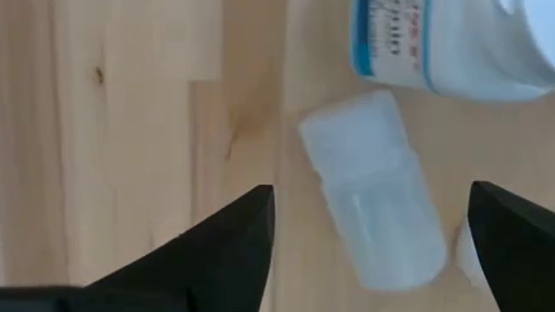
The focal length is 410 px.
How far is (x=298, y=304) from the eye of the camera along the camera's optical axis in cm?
33.3

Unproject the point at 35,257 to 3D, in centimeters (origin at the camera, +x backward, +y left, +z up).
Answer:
(-29.1, 15.4, -6.5)

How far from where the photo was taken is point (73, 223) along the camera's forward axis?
290mm

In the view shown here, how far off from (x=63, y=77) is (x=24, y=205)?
0.278ft

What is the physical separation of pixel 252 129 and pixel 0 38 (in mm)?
157

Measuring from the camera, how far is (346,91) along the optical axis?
30.3 cm

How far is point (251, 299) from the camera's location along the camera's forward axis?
9.2 cm

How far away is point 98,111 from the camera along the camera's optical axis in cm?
27.7

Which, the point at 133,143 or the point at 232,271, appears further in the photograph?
the point at 133,143

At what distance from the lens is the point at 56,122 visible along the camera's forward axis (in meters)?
0.275

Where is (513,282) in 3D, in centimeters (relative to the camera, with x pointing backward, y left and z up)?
(-8.0, -4.8, -2.6)

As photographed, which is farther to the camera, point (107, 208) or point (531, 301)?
point (107, 208)

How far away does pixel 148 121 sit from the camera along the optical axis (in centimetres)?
28.4

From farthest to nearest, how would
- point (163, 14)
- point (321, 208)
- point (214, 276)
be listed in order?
point (321, 208), point (163, 14), point (214, 276)

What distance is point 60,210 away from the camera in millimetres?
287

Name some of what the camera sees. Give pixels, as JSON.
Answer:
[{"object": "small clear bottle", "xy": [376, 191]}]

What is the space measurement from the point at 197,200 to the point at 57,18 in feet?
0.468
